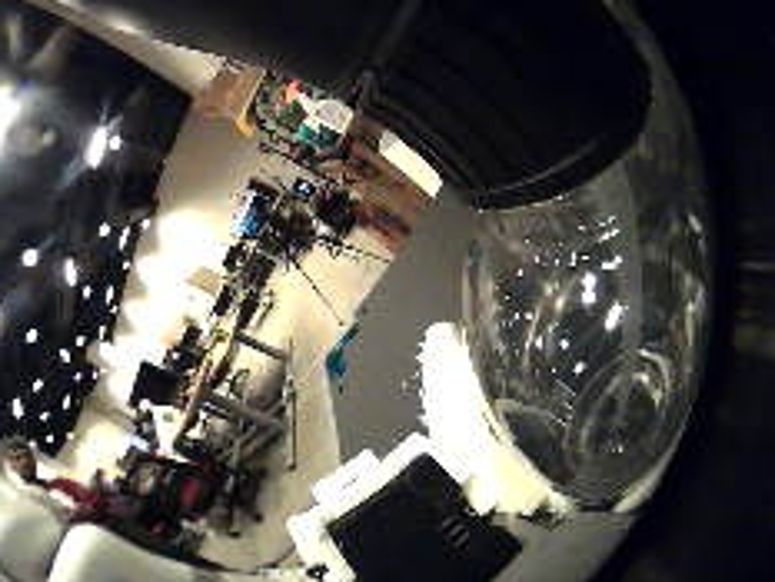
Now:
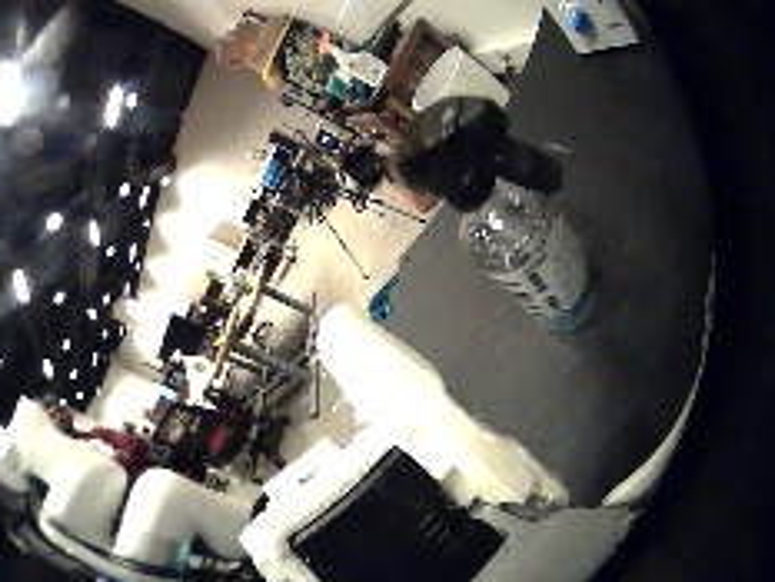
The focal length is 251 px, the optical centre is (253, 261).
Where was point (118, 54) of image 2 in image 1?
[103, 91]
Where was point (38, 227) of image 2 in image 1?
[15, 260]
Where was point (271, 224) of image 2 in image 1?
[249, 269]
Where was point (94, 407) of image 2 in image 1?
[65, 452]
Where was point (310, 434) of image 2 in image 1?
[287, 487]
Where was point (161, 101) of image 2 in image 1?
[144, 143]
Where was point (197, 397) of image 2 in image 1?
[167, 449]
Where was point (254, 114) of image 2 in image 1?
[229, 164]
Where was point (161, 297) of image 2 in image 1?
[137, 342]
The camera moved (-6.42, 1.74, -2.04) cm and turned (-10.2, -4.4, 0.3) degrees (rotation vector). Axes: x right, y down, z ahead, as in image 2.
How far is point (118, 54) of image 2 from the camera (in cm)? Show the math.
Same point in image 1: (103, 91)
Lens distortion: too large to triangulate
Depth by eye ≈ 301.4 cm
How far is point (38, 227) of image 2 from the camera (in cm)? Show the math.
Same point in image 1: (15, 260)
Lens distortion: too large to triangulate
Depth by eye ≈ 326.5 cm
